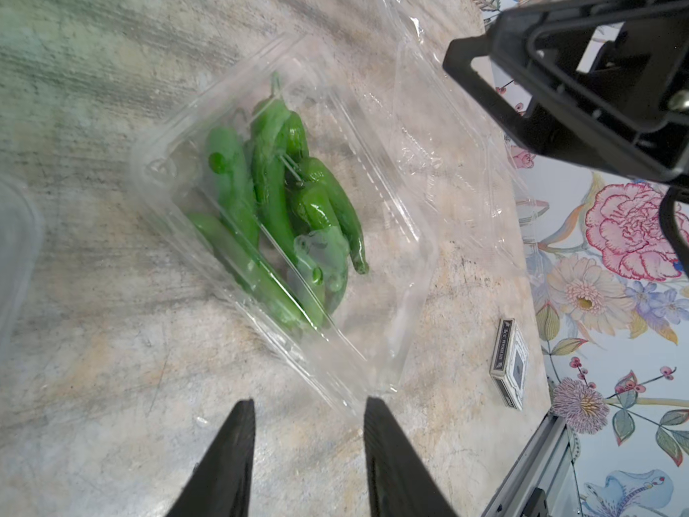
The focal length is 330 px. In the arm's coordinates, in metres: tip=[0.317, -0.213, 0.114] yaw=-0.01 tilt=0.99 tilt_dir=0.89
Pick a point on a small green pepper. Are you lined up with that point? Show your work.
Small green pepper: pixel (314, 174)
Where the gripper would land if lowered vertically: (170, 377)
Gap right in the image ≈ 0.053 m
Gap up in the image ≈ 0.103 m
Image right, in the arm's axes = (cos(yaw), sin(yaw)) = (cos(-0.01), sin(-0.01)) = (1.000, -0.010)
Image up, in the arm's axes = (-sin(yaw), cos(yaw)) = (0.010, 1.000)
Move = gap right · image right + gap up · image up = 0.053 · (1.000, -0.010) + 0.103 · (0.010, 1.000) = (0.054, 0.102) m
Target = tip + move = (0.317, -0.213) + (0.054, 0.102) = (0.371, -0.111) m
Distance to move = √(0.054² + 0.102²) = 0.115 m
Lined up (within 0.02 m)? 0.115 ≥ 0.02, so no
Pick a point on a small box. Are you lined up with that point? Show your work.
Small box: pixel (510, 356)
Where the gripper would land if lowered vertically: (170, 377)
Gap right in the image ≈ 0.434 m
Gap up in the image ≈ -0.019 m (measured in the arm's xy plane; from this camera angle, the point appears above the landing spot)
Image right, in the arm's axes = (cos(yaw), sin(yaw)) = (cos(-0.01), sin(-0.01)) = (1.000, -0.010)
Image up, in the arm's axes = (-sin(yaw), cos(yaw)) = (0.010, 1.000)
Move = gap right · image right + gap up · image up = 0.434 · (1.000, -0.010) + (-0.019) · (0.010, 1.000) = (0.434, -0.023) m
Target = tip + move = (0.317, -0.213) + (0.434, -0.023) = (0.751, -0.236) m
Distance to move = √(0.434² + (-0.023)²) = 0.435 m
Lined up (within 0.02 m)? 0.435 ≥ 0.02, so no
